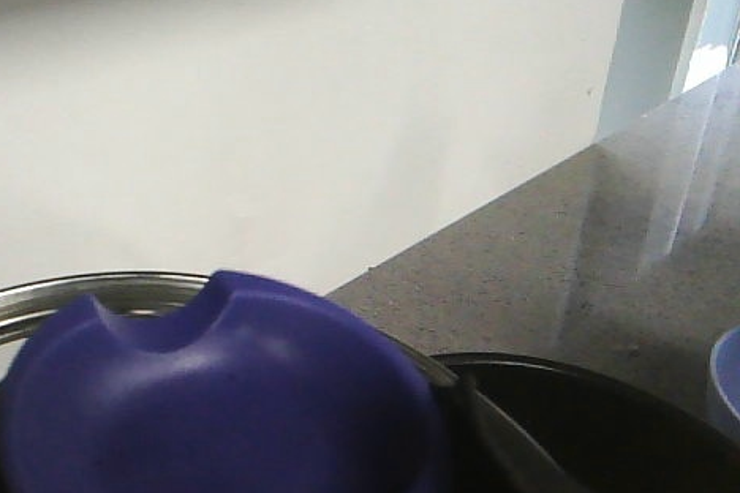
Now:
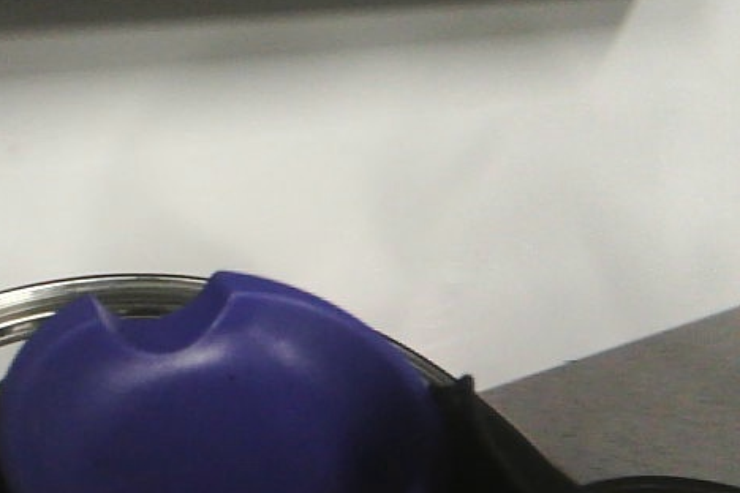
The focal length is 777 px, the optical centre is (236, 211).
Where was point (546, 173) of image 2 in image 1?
[311, 98]
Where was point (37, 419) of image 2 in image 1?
on the gripper
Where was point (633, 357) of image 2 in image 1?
[424, 255]
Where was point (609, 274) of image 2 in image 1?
[390, 183]
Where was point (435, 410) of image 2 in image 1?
on the gripper
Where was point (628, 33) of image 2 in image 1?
out of view
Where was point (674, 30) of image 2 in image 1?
out of view
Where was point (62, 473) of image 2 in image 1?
on the gripper
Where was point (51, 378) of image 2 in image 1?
on the gripper
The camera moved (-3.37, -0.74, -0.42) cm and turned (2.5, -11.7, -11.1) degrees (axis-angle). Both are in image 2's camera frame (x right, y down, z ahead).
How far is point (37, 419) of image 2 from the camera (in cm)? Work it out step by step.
Same point in image 1: it moves with the camera, so can't triangulate
Depth by eye: about 9.8 cm
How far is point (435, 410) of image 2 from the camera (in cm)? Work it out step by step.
Same point in image 1: it moves with the camera, so can't triangulate
Depth by eye: about 11.0 cm
